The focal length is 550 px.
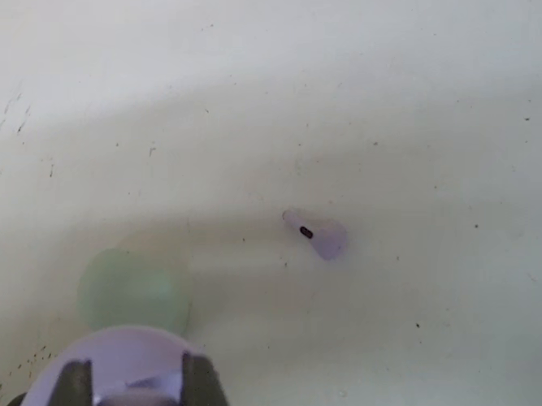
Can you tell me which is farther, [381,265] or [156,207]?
[156,207]

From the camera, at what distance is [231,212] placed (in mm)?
302

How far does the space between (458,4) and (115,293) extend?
0.221m

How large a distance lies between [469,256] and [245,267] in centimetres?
9.6

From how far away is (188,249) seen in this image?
304mm

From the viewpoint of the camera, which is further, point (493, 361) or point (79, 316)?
point (79, 316)

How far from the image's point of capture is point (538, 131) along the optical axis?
10.45 inches

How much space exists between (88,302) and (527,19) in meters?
0.249

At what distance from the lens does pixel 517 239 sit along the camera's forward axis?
0.839 feet

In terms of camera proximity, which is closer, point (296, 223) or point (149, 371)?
point (149, 371)

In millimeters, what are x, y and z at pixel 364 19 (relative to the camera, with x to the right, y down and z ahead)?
(50, -96, 312)

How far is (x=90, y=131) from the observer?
1.178 feet

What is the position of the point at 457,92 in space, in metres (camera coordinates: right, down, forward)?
(0.084, -0.051, 0.282)

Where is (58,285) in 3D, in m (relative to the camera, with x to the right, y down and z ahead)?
(-0.128, 0.048, 0.327)

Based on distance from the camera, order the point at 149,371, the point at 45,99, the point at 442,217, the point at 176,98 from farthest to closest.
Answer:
1. the point at 45,99
2. the point at 176,98
3. the point at 442,217
4. the point at 149,371

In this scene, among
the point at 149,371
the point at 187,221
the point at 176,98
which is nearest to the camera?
the point at 149,371

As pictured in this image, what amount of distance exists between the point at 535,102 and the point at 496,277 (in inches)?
2.92

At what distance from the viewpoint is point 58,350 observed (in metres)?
0.313

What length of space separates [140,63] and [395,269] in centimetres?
20.2

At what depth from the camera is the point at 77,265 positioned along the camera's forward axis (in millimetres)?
326

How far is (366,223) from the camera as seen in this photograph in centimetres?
27.6

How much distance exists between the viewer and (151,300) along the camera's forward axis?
0.897ft
